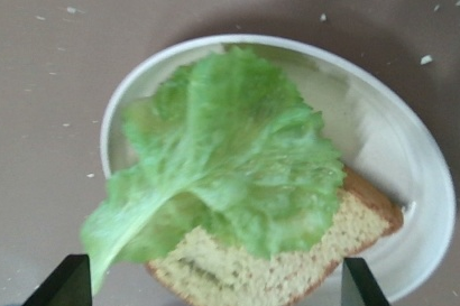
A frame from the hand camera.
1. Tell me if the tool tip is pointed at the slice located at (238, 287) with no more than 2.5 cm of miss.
no
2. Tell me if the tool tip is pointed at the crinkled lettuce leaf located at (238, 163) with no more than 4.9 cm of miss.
yes
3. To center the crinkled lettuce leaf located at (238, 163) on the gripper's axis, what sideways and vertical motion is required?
Move 0.6 cm to the right and 3.6 cm up.
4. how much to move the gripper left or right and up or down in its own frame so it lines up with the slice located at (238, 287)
The alignment correction needed for the slice located at (238, 287) in gripper coordinates is 0.5 cm to the right and 6.0 cm down.
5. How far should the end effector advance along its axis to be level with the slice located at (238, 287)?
Estimated 9.4 cm.
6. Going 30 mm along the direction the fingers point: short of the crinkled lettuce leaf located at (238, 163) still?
no
